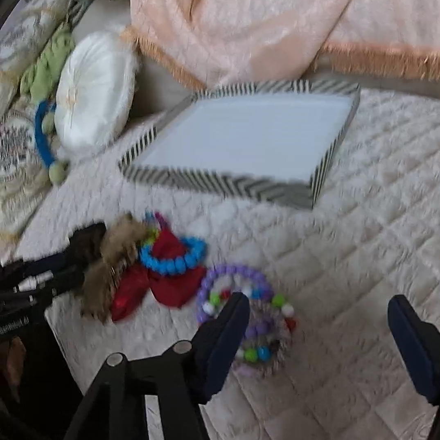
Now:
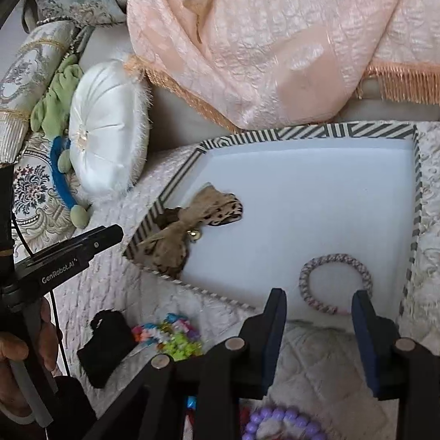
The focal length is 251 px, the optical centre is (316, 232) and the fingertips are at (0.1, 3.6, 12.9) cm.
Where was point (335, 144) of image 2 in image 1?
[293, 99]
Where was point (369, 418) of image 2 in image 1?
[308, 268]
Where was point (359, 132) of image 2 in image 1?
[316, 88]
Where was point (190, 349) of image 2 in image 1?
[159, 236]
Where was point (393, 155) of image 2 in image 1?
[338, 106]
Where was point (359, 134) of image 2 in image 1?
[316, 89]
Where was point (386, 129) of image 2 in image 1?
[336, 86]
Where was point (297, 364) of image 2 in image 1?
[249, 233]
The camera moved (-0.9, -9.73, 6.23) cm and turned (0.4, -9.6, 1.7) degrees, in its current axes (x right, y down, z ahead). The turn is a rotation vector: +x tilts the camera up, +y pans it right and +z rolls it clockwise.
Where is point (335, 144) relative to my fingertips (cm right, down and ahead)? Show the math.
In image 1: (293, 99)
Lens distortion: too large to triangulate
Depth by eye: about 30.5 cm
Right of the camera: about 2.3 cm
Down from the camera: about -11.2 cm
Offset = (right, down, depth) - fingertips = (2.3, -11.2, 30.5) - (0.1, 3.6, 12.9) = (2.2, -14.8, 17.6) cm
Between the fingers? no
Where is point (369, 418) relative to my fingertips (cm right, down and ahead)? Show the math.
In image 1: (308, 268)
Lens distortion: too large to triangulate
Depth by eye: about 13.5 cm
Right of the camera: about 3.7 cm
Down from the camera: about 12.8 cm
Offset = (right, down, depth) - fingertips = (3.7, 12.8, 13.5) - (0.1, 3.6, 12.9) = (3.6, 9.2, 0.6) cm
Between the fingers? no
